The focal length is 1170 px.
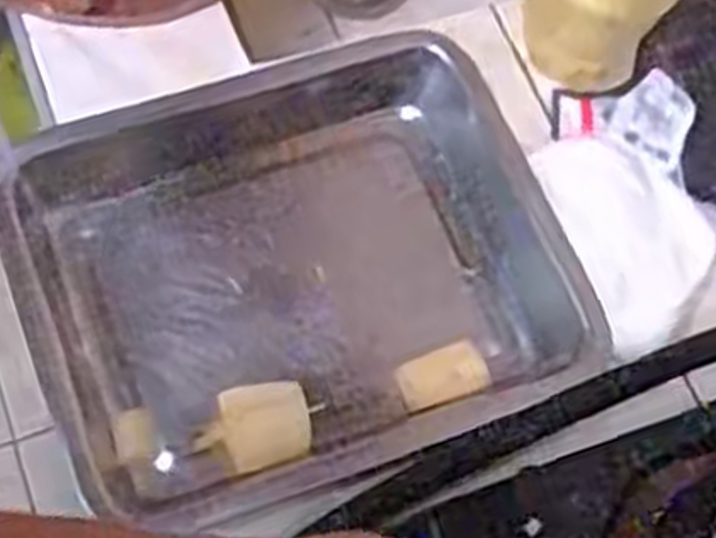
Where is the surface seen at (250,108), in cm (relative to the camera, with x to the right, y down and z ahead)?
(-6.4, -9.6, 69.6)

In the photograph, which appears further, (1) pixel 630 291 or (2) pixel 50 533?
(1) pixel 630 291

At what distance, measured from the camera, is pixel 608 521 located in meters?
0.536

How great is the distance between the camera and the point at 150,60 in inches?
29.55

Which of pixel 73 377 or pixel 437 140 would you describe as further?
pixel 437 140

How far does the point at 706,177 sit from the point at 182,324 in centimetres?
31.7

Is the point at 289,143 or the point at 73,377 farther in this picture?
the point at 289,143

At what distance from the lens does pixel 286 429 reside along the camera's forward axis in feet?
2.014

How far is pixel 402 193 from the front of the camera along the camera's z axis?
71.3 cm

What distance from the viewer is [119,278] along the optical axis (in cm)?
66.6

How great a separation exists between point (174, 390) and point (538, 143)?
10.30 inches

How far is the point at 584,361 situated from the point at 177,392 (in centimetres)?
22.1

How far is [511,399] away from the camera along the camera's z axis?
634mm

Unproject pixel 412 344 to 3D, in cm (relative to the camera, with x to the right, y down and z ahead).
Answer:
(3.1, 4.4, 68.3)

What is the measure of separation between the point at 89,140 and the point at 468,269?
236 millimetres

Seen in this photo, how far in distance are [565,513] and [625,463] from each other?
0.119 ft

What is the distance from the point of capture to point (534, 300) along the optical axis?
0.699 m

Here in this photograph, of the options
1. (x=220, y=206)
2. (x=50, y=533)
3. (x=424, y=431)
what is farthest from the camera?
(x=220, y=206)

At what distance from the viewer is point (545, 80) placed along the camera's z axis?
75.7 centimetres

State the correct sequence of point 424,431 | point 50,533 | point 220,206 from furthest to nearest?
point 220,206
point 424,431
point 50,533

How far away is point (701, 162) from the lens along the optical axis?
70.5 centimetres

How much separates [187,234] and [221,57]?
5.50 inches

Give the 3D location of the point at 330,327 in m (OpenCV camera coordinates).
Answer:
(-0.016, 0.034, 0.679)
